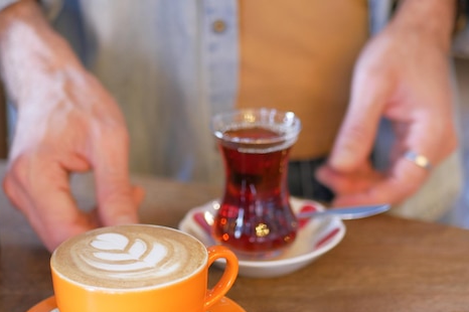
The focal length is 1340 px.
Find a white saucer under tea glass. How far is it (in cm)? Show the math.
Pixel: (287, 260)
Edges: (180, 229), (339, 242)
Apparent span = √((339 - 180)² + (242 - 229)²) = 160 px
Real span ≈ 11.5 cm
Distance = focal length · real span / apparent span = 1340 · 11.5 / 160 = 96.3 cm
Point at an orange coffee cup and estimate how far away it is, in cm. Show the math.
Pixel: (135, 295)
Edges: (60, 311), (238, 271)
Apparent span = √((238 - 60)² + (311 - 271)²) = 182 px
Real span ≈ 10.3 cm
Distance = focal length · real span / apparent span = 1340 · 10.3 / 182 = 75.8 cm
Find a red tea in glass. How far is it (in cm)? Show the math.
Pixel: (256, 181)
Edges: (256, 258), (257, 109)
Apparent span = √((257 - 256)² + (258 - 109)²) = 149 px
Real span ≈ 10.4 cm
Distance = focal length · real span / apparent span = 1340 · 10.4 / 149 = 93.5 cm
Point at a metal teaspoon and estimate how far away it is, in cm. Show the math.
Pixel: (346, 211)
Edges: (296, 215), (388, 208)
Apparent span = √((388 - 296)² + (215 - 208)²) = 92 px
Real span ≈ 6.9 cm
Distance = focal length · real span / apparent span = 1340 · 6.9 / 92 = 100.5 cm
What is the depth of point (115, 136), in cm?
96.3
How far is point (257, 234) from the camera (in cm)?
92.4
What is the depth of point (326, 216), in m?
0.99
